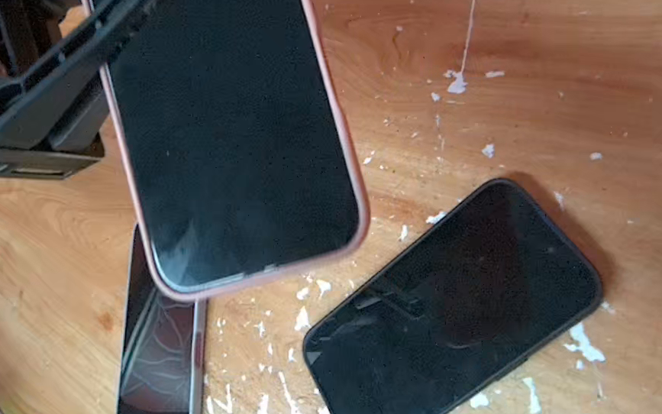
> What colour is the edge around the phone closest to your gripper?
The edge around that phone is pink.
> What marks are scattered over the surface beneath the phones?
White, paint-like flecks and splotches
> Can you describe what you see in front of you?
Three phones with dark screens are in view above a worn wooden surface. One is near your gripper at the top, one lies at the lower right, and another is partly hidden at the lower left. Part of your black gripper shows at the upper left.
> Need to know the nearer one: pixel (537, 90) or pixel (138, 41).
pixel (138, 41)
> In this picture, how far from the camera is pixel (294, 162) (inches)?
6.1 inches
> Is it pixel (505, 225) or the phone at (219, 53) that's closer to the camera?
the phone at (219, 53)
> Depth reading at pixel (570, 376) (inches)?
10.1 inches
